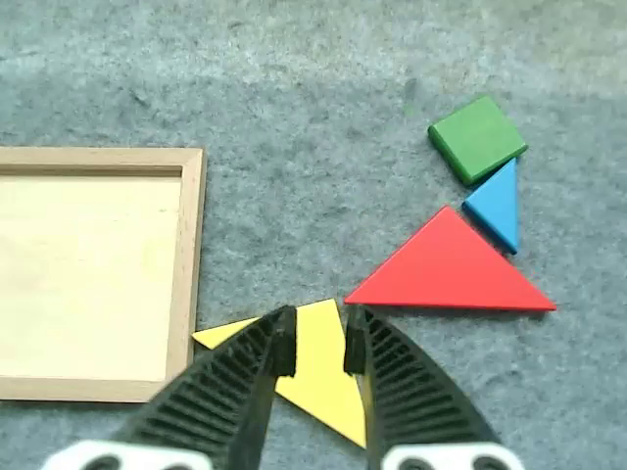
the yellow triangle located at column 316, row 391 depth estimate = 19.1 centimetres
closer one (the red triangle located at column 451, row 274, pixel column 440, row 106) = the red triangle located at column 451, row 274
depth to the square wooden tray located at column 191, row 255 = 20.6 centimetres
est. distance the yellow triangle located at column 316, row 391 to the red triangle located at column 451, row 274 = 7.9 centimetres
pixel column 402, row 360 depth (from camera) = 10.1 centimetres
